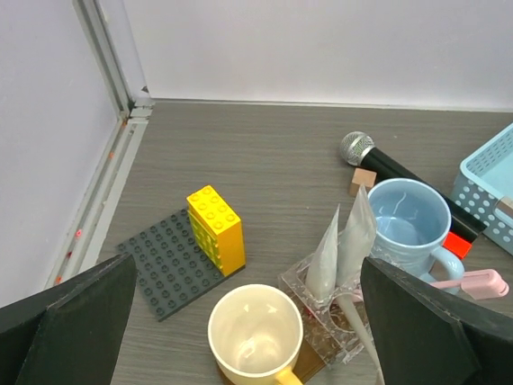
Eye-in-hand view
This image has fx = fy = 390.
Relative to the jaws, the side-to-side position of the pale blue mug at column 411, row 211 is 195 mm to the right.
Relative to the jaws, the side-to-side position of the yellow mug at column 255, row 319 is 5 mm to the right.
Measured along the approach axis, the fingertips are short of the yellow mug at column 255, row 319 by 90 mm.
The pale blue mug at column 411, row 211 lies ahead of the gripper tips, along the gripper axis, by 224 mm.
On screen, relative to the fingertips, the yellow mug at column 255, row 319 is lower.
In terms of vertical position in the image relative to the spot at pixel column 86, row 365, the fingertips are further up.
